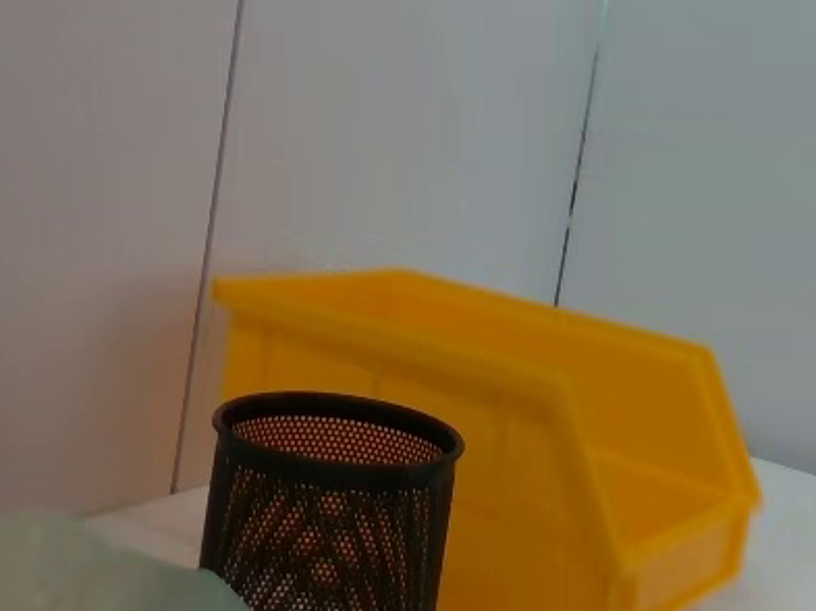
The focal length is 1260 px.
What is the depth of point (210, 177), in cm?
61.0
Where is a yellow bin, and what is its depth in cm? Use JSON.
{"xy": [526, 466], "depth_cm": 47.4}
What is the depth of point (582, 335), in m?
0.607
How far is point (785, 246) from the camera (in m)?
0.902
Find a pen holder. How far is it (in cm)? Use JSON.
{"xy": [331, 528], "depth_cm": 38.3}
